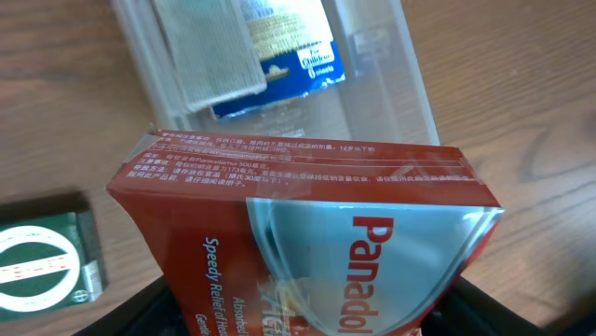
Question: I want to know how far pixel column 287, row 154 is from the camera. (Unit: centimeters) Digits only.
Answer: 6.8

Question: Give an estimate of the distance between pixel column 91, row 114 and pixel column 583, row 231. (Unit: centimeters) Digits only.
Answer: 47.2

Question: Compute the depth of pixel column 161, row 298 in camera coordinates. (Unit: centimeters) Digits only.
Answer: 7.6

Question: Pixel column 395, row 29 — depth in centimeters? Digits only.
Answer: 26.2

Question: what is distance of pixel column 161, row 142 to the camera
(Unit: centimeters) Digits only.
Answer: 6.9

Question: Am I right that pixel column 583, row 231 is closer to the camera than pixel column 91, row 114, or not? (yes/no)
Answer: No

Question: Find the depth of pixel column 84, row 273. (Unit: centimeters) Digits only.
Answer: 19.9

